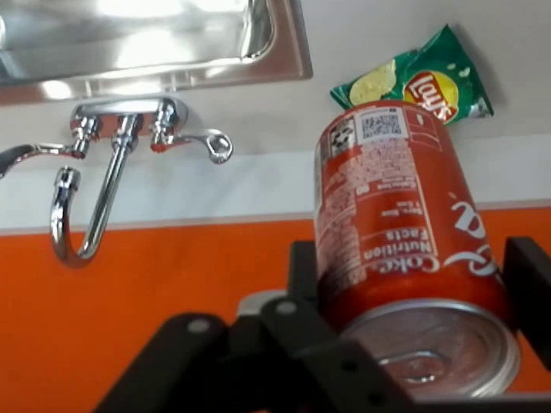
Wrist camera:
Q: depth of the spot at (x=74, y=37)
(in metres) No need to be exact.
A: 0.71 metres
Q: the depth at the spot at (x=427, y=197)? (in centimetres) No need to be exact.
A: 15 centimetres
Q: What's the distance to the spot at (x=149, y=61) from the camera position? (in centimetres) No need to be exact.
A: 68 centimetres
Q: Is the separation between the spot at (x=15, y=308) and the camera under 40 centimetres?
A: no
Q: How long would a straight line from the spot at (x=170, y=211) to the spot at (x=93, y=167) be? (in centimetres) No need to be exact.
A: 15 centimetres
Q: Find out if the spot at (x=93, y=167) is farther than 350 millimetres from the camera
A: yes
